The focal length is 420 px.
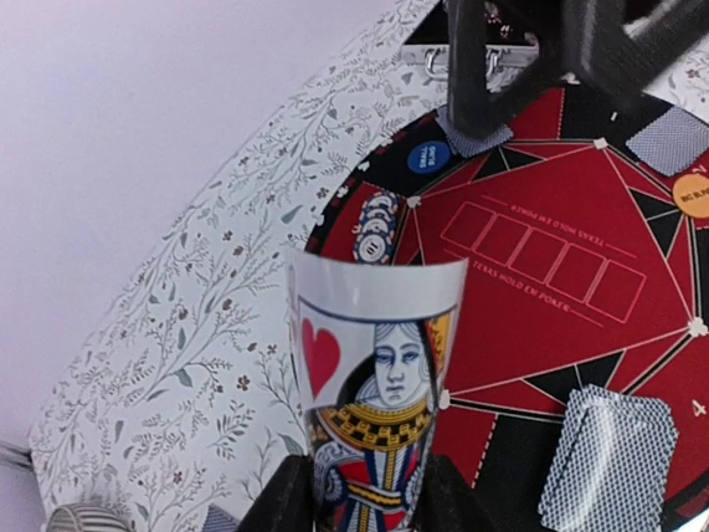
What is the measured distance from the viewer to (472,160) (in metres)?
0.419

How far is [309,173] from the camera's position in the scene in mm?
528

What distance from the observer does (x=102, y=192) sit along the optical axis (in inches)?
20.64

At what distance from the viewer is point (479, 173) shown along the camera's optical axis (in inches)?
15.97

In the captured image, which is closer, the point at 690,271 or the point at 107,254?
the point at 690,271

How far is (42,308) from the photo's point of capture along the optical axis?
0.515 meters

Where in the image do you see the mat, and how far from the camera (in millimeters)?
(556, 201), 351 millimeters

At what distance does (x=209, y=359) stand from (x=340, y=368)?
411 millimetres

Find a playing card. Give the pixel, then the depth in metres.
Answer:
(378, 400), 0.070 metres

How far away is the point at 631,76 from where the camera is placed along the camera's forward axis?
65 mm

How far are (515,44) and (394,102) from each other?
0.178 meters

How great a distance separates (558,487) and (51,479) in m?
0.647

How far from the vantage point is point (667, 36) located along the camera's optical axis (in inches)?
2.43

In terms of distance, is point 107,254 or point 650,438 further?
point 107,254

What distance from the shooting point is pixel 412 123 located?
0.490m

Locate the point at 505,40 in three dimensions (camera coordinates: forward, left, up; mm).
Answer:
(478, -198, 296)

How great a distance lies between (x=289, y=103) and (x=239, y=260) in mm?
303

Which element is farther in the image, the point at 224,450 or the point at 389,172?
the point at 389,172

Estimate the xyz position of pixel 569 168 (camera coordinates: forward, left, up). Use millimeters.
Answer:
(362, -205, 93)
